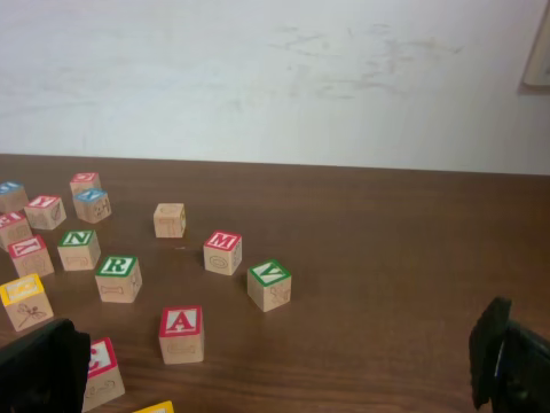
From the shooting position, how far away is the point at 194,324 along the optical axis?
27.8cm

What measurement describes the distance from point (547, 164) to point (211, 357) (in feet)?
1.98

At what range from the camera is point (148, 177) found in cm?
57.2

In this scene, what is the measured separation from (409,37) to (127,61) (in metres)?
0.41

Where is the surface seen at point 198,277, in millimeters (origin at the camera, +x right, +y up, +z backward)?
(-77, -71, -373)

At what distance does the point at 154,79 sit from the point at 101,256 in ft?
0.99

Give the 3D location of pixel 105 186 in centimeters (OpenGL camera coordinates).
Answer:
(-25.1, 3.0, -54.1)

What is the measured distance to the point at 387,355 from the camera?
299 millimetres

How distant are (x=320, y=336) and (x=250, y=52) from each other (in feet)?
1.35

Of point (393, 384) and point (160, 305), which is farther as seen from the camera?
point (160, 305)

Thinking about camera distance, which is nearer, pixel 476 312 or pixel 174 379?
pixel 174 379

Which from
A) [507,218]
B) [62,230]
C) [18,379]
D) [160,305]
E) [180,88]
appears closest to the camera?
[18,379]

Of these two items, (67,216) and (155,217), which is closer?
(155,217)

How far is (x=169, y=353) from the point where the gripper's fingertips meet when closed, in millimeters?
213

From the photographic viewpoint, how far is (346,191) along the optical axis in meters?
0.55

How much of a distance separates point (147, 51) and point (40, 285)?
1.254 ft

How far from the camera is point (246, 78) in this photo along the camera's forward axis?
56.0cm

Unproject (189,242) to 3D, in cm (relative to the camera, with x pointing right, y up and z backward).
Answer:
(-9.9, -4.1, -42.4)

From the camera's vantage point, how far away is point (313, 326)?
0.32m

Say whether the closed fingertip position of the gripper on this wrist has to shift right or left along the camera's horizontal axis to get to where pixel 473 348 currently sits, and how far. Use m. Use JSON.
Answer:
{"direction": "right", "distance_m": 0.054}

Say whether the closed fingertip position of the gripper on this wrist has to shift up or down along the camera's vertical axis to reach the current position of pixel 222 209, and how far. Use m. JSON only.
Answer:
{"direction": "up", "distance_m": 0.031}

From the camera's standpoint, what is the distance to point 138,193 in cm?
52.5

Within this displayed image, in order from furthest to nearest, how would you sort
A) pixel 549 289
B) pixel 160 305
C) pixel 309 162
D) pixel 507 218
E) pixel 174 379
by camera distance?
1. pixel 309 162
2. pixel 507 218
3. pixel 549 289
4. pixel 160 305
5. pixel 174 379

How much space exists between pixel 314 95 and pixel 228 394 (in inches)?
17.27

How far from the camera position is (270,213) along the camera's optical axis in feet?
1.59

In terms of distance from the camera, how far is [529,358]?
0.07 metres

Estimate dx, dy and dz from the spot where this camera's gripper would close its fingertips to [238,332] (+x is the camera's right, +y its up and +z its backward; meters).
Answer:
(-0.027, -0.071, -0.218)
